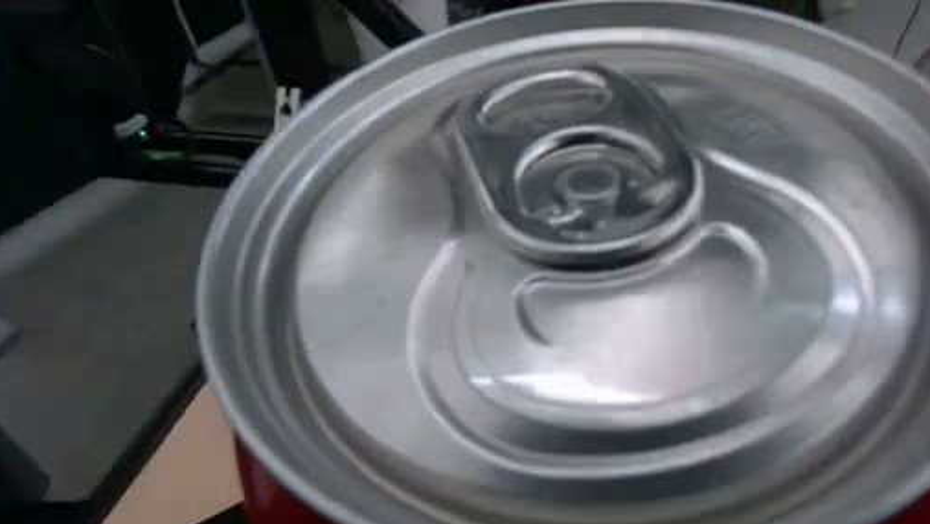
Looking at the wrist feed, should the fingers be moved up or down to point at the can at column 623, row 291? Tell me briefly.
Needs to go up.
